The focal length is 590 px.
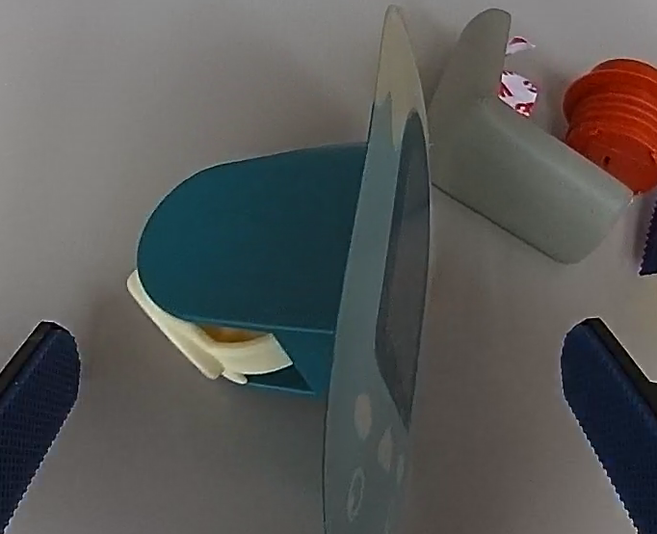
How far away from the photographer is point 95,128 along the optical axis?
0.500 feet

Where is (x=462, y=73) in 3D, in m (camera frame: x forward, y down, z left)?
(0.159, -0.054, -0.038)

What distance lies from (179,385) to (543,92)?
0.172m

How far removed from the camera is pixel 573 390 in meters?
0.108

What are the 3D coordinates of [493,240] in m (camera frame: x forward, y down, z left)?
(0.170, -0.007, -0.048)

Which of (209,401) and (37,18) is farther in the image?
(37,18)

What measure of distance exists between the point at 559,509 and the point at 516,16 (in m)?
0.201

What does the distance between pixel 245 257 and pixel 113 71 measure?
98 mm

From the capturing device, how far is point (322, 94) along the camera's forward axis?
0.181 m

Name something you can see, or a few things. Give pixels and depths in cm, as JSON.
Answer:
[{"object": "teal wall-mount holder", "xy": [246, 257], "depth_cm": 10.1}]

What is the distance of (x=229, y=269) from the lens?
0.329 feet

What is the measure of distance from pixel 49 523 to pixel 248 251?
0.071 meters

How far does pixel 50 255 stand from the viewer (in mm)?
132

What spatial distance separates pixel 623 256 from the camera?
18.1 centimetres

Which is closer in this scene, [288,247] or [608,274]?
[288,247]

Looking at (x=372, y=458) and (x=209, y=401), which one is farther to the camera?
(x=209, y=401)

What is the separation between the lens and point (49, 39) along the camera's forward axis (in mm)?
163

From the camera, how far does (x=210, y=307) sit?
98mm
